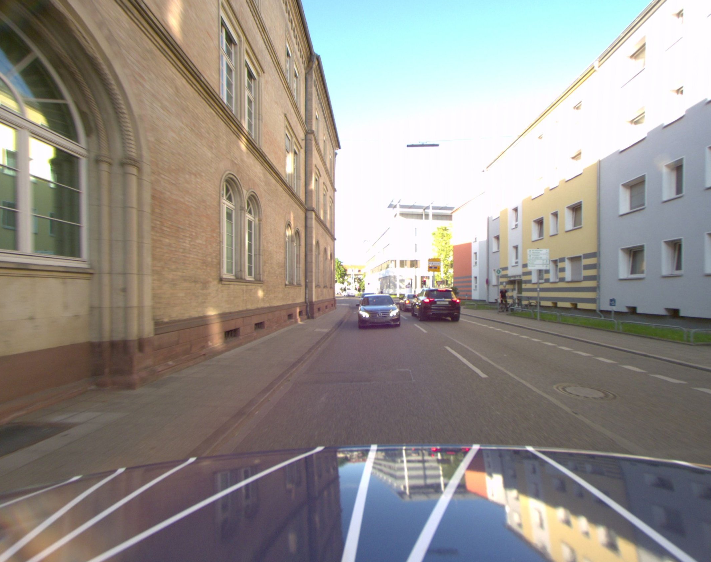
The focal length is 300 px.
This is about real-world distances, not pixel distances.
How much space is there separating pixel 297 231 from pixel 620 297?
1481cm

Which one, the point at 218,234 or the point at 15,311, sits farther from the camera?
the point at 218,234

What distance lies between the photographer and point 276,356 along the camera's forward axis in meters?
7.70

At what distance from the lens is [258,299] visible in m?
9.88

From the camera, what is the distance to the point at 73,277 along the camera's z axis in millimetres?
4475

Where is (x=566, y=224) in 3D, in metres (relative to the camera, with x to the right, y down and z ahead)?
(11.61, -3.11, 15.99)

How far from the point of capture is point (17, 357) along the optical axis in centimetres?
377

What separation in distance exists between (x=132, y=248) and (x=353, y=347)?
6.21 m

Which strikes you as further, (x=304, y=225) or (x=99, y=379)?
(x=304, y=225)

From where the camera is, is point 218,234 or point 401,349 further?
point 401,349

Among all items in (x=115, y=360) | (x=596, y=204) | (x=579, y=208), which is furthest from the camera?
(x=579, y=208)

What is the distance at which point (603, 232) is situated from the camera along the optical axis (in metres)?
13.4

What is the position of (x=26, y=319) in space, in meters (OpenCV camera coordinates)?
(-3.93, 0.47, 3.88)

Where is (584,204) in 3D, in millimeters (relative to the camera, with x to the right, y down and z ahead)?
(11612, -3829, 14679)

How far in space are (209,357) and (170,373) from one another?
126cm

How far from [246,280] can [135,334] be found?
186 inches

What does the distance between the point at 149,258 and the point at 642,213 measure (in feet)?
53.2

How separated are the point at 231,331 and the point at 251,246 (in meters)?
3.20

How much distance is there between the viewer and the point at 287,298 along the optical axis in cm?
1300

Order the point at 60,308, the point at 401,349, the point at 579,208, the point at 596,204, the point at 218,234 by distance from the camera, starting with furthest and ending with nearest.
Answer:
the point at 579,208 → the point at 596,204 → the point at 401,349 → the point at 218,234 → the point at 60,308

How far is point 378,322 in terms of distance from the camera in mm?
12367

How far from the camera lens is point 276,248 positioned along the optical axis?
38.5ft

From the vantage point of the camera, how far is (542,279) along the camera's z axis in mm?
18981
